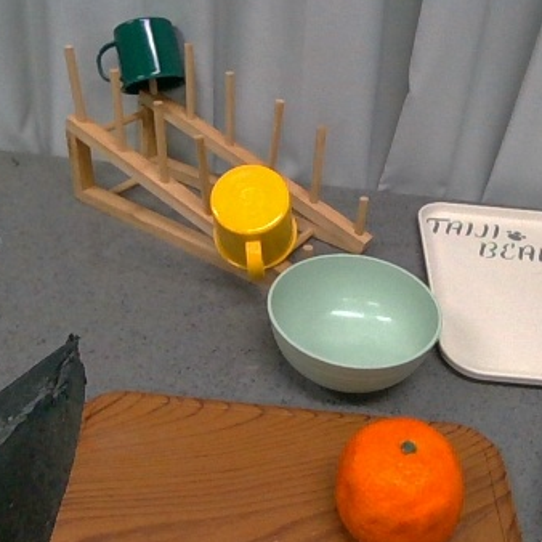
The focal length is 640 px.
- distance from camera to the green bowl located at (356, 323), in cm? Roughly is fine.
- It's about 55 cm away.
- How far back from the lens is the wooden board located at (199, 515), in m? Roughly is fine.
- Close to 0.39 m.
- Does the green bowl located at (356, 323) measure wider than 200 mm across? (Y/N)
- N
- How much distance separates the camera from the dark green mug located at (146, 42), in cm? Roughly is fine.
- Close to 67 cm.
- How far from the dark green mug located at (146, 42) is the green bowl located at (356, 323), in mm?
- About 370 mm apart.
